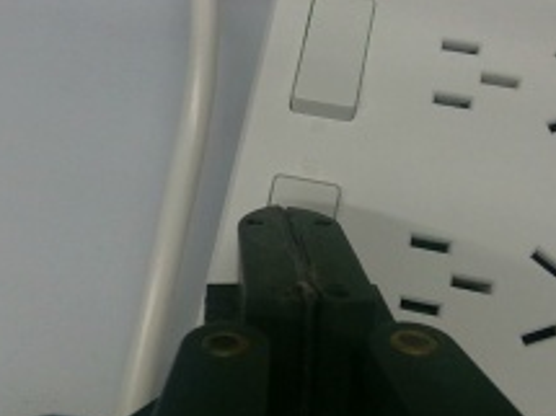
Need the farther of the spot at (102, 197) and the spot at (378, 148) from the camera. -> spot at (102, 197)
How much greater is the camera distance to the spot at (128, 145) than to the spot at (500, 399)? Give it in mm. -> 84
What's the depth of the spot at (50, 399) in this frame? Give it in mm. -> 132
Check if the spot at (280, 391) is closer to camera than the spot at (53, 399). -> Yes
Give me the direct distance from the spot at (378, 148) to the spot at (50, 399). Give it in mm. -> 97
